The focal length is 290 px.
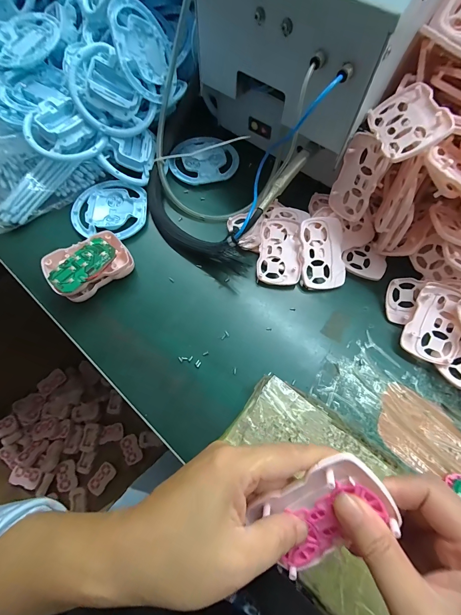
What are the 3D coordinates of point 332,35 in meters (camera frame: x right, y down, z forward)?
(0.090, -0.240, 0.253)

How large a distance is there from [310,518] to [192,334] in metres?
0.207

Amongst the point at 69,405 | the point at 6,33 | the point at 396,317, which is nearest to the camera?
the point at 396,317

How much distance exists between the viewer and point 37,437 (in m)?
0.896

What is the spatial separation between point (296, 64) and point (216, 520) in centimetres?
38.8

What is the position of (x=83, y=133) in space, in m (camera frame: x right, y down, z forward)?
(-0.195, -0.231, 0.381)

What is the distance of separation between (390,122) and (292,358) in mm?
262

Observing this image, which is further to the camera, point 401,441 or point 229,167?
point 229,167

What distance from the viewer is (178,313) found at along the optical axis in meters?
0.345

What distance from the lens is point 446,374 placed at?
0.307m

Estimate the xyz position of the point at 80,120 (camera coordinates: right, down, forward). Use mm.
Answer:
(-196, -243, 374)

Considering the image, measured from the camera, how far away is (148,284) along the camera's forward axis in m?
0.361

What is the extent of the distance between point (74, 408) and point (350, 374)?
0.919 metres

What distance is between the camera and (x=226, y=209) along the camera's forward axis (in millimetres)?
416

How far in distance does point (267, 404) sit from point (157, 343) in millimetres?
139

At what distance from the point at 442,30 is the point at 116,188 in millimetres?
399

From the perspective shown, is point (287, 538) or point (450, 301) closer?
point (287, 538)

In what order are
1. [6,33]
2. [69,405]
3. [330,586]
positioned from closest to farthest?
[330,586]
[6,33]
[69,405]

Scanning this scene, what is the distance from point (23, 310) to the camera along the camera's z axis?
2.457ft

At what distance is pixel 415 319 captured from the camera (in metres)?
0.327

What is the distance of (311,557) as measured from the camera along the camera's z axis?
18.2 cm

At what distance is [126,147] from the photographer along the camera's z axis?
1.303ft
